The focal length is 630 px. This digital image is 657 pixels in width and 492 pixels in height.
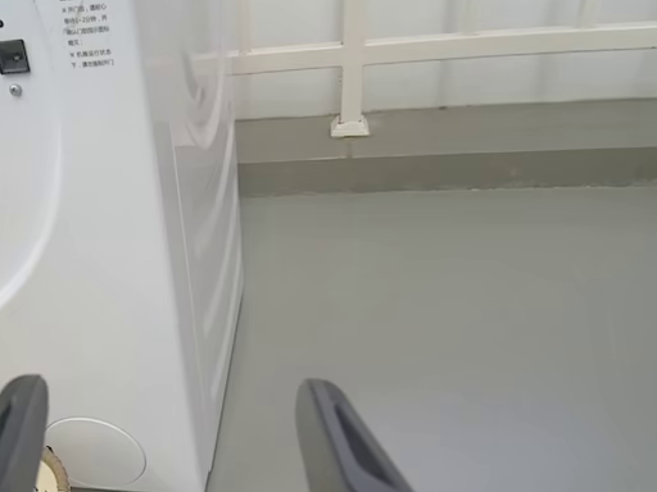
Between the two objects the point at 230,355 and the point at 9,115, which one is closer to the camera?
the point at 9,115

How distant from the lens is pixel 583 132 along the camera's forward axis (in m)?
1.271

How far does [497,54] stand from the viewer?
1.227 metres

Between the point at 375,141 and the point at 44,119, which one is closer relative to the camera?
the point at 44,119

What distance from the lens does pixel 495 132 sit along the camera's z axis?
50.15 inches

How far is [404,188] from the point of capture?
4.083ft

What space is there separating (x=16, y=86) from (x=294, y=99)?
35.06 inches

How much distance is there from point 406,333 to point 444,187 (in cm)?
44.7

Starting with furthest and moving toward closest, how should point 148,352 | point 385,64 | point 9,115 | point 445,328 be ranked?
point 385,64 > point 445,328 > point 148,352 > point 9,115

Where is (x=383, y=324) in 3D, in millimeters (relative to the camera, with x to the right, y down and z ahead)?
(69, 106, 885)

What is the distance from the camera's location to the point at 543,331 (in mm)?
882

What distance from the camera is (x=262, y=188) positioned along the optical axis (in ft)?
4.018

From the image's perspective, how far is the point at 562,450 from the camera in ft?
2.304

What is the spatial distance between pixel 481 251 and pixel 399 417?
394 mm

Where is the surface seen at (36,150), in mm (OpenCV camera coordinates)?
(-204, -71, 423)

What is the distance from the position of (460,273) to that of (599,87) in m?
0.570

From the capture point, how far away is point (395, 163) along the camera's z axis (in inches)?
47.90

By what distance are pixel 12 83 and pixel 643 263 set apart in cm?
90.6

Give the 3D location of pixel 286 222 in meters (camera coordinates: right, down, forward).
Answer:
(-0.073, -0.041, 1.143)

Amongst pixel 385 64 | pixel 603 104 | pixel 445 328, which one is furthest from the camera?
pixel 603 104

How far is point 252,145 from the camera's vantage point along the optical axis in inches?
48.52

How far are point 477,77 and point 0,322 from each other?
41.97 inches

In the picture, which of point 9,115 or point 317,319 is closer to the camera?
point 9,115
